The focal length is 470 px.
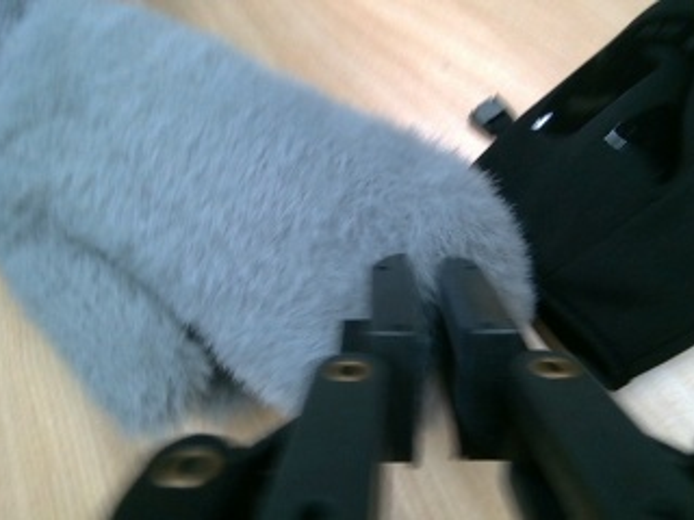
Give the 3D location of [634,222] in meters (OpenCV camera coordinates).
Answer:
(0.088, -0.012, 0.137)

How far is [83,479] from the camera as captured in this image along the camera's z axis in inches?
6.24

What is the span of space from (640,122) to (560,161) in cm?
2.9

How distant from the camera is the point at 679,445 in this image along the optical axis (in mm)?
125

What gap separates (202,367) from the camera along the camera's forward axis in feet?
0.475

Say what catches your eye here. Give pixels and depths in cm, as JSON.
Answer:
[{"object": "mitten", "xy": [191, 206], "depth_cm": 15.1}]

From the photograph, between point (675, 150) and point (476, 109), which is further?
point (476, 109)

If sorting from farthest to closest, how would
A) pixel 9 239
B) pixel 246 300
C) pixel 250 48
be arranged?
1. pixel 250 48
2. pixel 9 239
3. pixel 246 300

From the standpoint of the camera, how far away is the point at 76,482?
0.159 m

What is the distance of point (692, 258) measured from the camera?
132mm

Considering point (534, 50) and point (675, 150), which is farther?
point (534, 50)

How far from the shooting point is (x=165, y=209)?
0.506 ft

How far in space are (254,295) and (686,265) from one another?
126mm

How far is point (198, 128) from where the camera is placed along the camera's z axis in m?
0.165

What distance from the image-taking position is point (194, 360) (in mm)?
144

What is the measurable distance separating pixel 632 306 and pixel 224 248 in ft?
0.394

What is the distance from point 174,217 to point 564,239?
12.2cm

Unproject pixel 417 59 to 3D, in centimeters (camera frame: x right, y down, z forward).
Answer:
(3.1, -8.7, 20.3)
